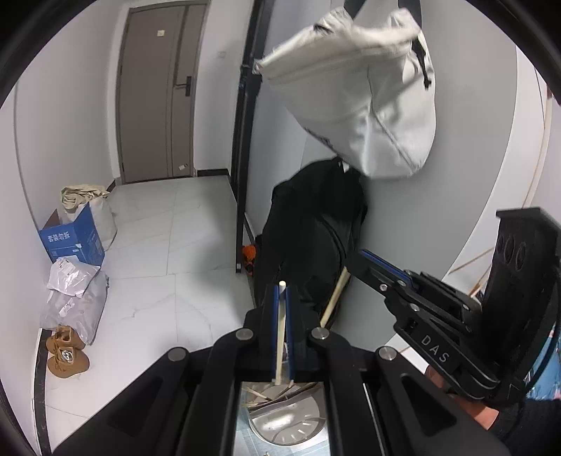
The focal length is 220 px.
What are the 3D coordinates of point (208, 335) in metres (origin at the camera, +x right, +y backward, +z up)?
(-0.309, -0.828, -0.414)

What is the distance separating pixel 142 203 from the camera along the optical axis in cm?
159.1

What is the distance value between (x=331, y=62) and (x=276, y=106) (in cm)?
78.5

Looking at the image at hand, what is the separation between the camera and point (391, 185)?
0.334m

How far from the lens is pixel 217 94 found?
5.621ft

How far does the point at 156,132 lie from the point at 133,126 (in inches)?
10.67

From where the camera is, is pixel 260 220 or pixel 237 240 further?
pixel 260 220

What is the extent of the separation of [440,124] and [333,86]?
18.9 centimetres

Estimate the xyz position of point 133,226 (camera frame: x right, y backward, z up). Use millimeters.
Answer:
(-1080, -1330, 94)

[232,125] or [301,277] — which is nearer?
[301,277]

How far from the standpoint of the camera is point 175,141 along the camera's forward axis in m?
1.863

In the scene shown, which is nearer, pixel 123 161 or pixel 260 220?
pixel 260 220

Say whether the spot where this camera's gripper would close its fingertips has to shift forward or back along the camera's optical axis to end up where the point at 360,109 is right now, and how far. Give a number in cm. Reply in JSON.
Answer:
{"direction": "forward", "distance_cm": 5.7}

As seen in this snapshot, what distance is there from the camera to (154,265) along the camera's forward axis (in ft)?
3.579

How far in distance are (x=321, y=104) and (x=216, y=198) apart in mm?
1745

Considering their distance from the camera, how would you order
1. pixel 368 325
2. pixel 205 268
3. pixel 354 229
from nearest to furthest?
pixel 354 229 < pixel 368 325 < pixel 205 268

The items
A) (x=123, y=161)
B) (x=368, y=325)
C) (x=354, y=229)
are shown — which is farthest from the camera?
(x=123, y=161)

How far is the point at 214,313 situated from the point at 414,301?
0.953m

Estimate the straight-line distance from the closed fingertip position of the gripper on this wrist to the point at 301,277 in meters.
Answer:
0.281

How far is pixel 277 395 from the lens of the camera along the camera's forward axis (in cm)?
22.8

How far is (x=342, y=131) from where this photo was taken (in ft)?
0.707

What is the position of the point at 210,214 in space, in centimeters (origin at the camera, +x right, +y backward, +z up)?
(-53.2, -159.7, 19.5)

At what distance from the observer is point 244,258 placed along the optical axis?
45.39 inches

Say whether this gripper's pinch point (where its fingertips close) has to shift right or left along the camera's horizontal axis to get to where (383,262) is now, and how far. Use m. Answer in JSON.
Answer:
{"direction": "right", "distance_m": 0.083}

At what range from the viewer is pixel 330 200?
373 millimetres

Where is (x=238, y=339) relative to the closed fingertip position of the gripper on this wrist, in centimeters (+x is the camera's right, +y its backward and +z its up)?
(-1.5, 5.5, -0.3)

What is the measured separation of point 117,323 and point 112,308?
4.16 inches
